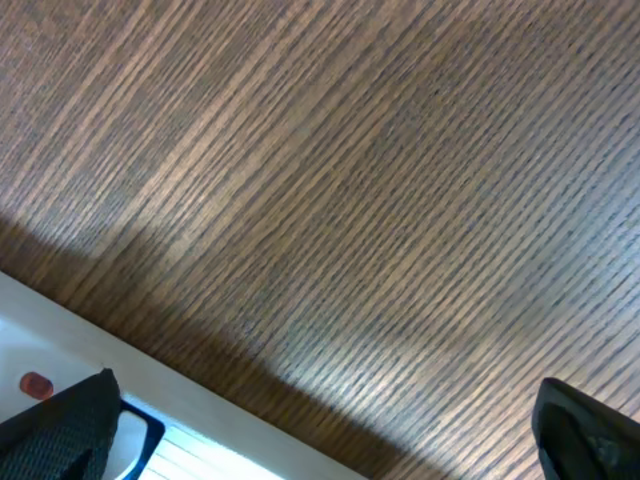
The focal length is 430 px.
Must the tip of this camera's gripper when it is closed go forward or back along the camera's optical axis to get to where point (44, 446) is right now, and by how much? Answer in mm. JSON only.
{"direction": "back", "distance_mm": 23}

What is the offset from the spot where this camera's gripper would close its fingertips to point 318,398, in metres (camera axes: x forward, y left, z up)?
(0.021, 0.002, -0.008)

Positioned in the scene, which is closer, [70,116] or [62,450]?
[62,450]

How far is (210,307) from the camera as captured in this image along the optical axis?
0.12 m

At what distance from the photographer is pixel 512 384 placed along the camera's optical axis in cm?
11.1

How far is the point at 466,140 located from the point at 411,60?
23mm

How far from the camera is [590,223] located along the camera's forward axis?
103 millimetres

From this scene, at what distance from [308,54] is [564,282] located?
0.277 feet

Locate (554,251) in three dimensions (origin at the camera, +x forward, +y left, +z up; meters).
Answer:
(0.105, -0.058, -0.003)

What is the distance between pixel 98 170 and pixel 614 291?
135 mm

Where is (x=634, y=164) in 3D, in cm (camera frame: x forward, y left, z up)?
(10.1, -7.5, 1.8)

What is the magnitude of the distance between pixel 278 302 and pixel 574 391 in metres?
0.07

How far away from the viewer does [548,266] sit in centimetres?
10.6

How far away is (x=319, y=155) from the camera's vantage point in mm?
108

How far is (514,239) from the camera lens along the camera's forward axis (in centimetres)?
10.6

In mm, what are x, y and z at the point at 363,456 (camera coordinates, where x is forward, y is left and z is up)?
(117, -12, -59)

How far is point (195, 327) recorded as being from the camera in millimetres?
117

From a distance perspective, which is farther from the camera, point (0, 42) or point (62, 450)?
point (0, 42)

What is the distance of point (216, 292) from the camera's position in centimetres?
11.5

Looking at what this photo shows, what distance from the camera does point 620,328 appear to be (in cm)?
10.6

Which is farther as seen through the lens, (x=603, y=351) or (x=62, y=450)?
(x=603, y=351)

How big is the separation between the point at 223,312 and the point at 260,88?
0.06 metres

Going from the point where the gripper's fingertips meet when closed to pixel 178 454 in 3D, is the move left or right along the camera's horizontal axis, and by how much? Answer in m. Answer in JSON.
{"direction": "left", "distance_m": 0.034}

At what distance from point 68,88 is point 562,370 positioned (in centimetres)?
14.5

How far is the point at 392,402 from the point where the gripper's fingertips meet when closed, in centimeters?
2.8
